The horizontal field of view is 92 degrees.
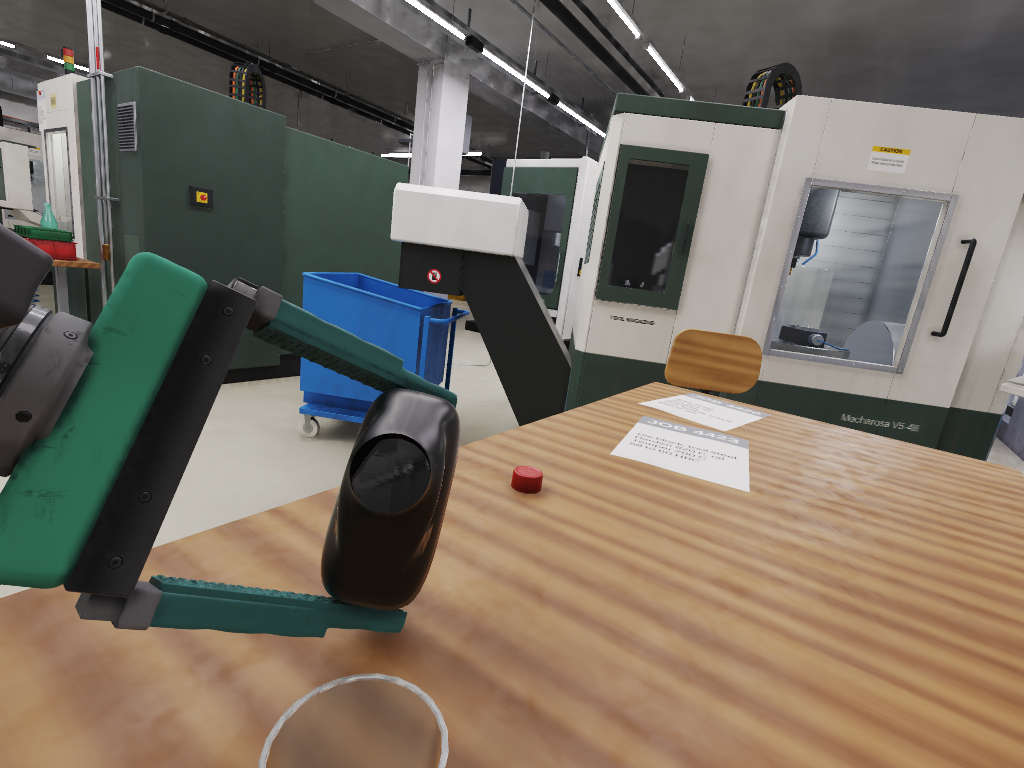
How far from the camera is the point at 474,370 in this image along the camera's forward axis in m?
5.340

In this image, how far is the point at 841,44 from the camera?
564.2 centimetres

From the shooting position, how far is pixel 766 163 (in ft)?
7.671

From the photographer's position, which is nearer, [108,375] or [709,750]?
[108,375]

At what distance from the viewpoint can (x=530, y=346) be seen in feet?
9.131

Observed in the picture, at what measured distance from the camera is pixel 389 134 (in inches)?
510.51

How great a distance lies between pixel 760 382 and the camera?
247.1cm

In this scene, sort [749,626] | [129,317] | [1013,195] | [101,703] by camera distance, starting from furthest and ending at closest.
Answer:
[1013,195], [749,626], [101,703], [129,317]

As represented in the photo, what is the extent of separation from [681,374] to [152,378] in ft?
6.070

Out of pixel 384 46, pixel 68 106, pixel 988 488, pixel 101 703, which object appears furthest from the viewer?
pixel 384 46

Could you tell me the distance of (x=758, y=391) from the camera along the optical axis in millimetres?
2480

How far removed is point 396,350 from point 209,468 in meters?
1.064

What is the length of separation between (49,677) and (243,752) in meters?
0.136

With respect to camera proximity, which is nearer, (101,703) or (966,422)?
(101,703)

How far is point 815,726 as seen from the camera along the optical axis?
0.336 m

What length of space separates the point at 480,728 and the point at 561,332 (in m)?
7.030

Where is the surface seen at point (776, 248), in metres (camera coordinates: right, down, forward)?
(1.240, -0.635, 2.329)

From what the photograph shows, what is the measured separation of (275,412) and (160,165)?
5.410 ft

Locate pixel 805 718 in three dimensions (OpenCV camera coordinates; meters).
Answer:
(0.202, 0.230, 0.342)

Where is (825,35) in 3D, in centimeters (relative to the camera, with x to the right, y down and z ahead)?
(347.0, -385.7, 550.1)

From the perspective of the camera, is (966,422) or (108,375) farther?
(966,422)

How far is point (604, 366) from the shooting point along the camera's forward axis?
8.607 feet

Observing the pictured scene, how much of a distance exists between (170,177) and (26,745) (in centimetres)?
370.0
